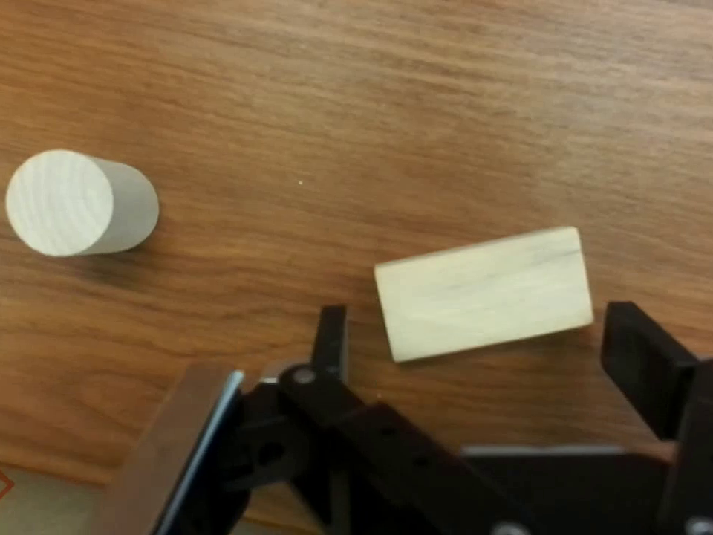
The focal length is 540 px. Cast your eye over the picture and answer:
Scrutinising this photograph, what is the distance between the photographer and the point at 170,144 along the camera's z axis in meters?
0.186

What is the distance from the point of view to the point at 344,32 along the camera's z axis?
0.583 ft

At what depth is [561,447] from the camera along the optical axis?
181 mm

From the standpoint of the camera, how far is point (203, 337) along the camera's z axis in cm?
19.1

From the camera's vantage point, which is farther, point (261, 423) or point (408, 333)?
point (408, 333)

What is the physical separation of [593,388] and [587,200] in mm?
63

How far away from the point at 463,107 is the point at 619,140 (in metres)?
0.052

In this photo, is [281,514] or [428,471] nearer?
[428,471]

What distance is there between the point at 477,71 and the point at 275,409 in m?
0.124

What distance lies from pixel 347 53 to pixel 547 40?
0.065 metres

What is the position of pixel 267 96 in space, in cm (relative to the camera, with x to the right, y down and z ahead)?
(-2.9, -5.6, 18.2)

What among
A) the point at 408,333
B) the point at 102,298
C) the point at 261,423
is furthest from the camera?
the point at 102,298

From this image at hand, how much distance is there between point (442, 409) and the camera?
0.185 meters

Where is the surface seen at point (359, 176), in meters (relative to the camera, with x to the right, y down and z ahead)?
(0.001, -0.030, 0.181)

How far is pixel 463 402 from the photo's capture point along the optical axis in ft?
0.605

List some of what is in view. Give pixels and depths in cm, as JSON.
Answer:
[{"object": "rectangular block", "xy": [485, 294], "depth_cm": 16.4}]

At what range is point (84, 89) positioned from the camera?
0.615ft

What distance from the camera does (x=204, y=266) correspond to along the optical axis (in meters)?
0.189
